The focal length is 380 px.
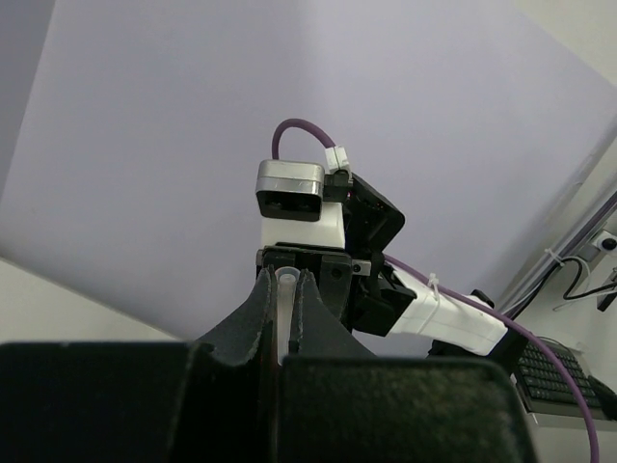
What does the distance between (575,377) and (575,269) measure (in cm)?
28.6

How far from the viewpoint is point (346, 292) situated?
25.0 cm

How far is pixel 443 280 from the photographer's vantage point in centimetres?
82.5

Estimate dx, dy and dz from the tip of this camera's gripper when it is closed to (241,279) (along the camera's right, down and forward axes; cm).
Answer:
(-13.5, 8.0, 66.4)

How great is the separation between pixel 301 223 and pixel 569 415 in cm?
75.9

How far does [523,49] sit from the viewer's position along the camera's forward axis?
665 millimetres

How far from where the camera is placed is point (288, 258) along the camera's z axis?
0.247 meters

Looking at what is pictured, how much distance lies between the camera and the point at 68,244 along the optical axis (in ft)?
2.568

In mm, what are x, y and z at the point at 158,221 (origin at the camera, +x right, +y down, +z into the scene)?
(-302, -26, 765)

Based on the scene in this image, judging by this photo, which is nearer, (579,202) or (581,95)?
(581,95)

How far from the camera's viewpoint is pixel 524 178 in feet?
2.453

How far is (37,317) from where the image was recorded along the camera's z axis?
671 mm

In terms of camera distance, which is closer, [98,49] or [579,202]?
[98,49]

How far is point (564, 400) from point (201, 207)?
2.649ft

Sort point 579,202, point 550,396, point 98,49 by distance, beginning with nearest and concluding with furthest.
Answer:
1. point 98,49
2. point 550,396
3. point 579,202

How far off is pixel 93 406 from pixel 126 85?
765 millimetres

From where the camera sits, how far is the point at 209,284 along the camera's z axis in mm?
816

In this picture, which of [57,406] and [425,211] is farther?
[425,211]

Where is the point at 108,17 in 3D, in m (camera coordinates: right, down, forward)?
(-0.339, -0.368, 0.636)

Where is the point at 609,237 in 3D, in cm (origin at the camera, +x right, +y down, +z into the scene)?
(58.1, 0.7, 71.6)

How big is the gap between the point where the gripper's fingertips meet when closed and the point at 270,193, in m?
0.098

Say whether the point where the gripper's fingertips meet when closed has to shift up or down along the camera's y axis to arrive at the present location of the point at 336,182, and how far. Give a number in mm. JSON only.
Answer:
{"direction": "up", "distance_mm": 51}

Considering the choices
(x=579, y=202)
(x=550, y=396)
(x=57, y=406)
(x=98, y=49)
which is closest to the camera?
(x=57, y=406)

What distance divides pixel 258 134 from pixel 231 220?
18.0 cm

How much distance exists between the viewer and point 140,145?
0.711m

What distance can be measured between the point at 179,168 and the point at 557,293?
78.5 centimetres

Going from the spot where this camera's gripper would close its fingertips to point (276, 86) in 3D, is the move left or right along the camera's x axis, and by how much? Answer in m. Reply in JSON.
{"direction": "left", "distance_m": 0.050}
